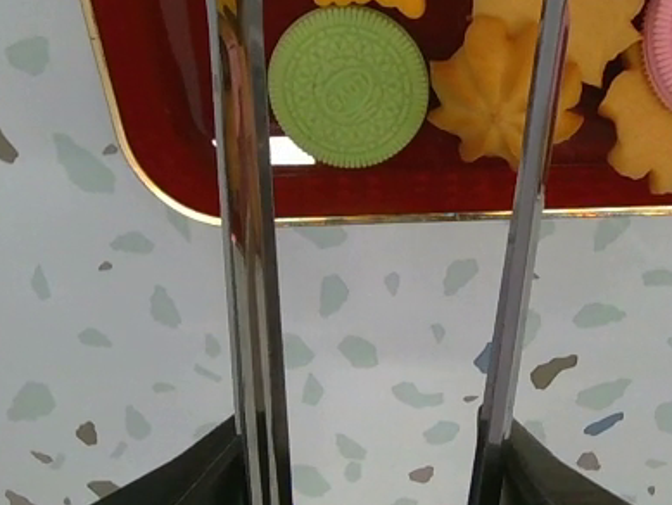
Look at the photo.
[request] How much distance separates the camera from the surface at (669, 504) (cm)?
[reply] 25.9 cm.
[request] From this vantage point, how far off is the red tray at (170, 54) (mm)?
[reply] About 199 mm.
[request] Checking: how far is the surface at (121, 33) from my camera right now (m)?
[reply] I'd say 0.187 m.
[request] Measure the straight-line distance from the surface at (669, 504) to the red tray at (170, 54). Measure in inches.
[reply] Straight line: 9.9 in.
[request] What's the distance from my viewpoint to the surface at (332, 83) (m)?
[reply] Its depth is about 0.188 m.
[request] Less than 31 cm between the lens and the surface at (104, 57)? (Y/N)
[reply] Y
